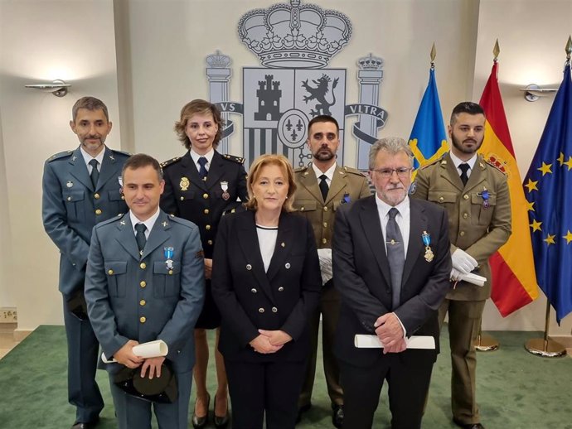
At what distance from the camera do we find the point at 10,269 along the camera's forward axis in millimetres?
4387

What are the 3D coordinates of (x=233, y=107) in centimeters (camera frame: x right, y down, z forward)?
(-46, -95, 425)

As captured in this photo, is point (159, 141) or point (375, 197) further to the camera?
point (159, 141)

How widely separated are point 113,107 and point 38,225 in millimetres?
1212

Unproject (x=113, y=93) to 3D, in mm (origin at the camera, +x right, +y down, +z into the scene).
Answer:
(-1431, -1010, 4004)

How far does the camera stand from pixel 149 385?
6.70 ft

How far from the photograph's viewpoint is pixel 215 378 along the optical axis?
11.1ft

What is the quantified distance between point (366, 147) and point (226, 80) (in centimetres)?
137

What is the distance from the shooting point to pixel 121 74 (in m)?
4.09

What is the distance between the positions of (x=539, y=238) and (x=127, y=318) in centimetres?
319

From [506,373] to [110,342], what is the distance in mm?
2859

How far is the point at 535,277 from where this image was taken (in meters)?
3.82

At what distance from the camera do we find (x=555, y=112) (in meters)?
3.70

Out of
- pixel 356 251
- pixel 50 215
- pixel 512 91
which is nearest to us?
pixel 356 251

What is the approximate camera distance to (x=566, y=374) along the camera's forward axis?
11.6ft

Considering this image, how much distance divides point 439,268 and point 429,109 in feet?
7.31

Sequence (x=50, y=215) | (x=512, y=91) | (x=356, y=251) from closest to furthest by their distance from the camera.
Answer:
(x=356, y=251) → (x=50, y=215) → (x=512, y=91)

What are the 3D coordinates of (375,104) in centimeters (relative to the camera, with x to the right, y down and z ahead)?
(79, -97, 425)

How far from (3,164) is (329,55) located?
303 centimetres

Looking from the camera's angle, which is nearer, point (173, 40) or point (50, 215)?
point (50, 215)

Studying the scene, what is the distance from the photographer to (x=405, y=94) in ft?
13.9

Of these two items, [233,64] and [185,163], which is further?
[233,64]

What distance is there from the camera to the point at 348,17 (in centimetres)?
413
